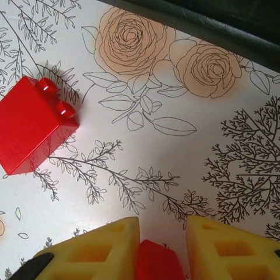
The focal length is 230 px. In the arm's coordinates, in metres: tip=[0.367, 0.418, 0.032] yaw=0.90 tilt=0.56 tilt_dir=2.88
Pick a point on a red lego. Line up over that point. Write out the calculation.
Red lego: at (158, 263)
Where the gripper would land: (169, 218)
Gap right in the image ≈ -0.003 m
Gap up in the image ≈ -0.016 m
Image right, in the arm's axes = (cos(yaw), sin(yaw)) = (cos(0.90), sin(0.90)) = (0.622, 0.783)
Image up, in the arm's axes = (-sin(yaw), cos(yaw)) = (-0.783, 0.622)
Move = gap right * image right + gap up * image up = -0.003 * (0.622, 0.783) + (-0.016) * (-0.783, 0.622) = (0.011, -0.012) m
New position = tip + move = (0.367, 0.418) + (0.011, -0.012) = (0.378, 0.406) m
Distance to move = sqrt(0.011^2 + (-0.012)^2) = 0.016 m
Already lined up (within 0.02 m)? 0.016 < 0.02, so yes
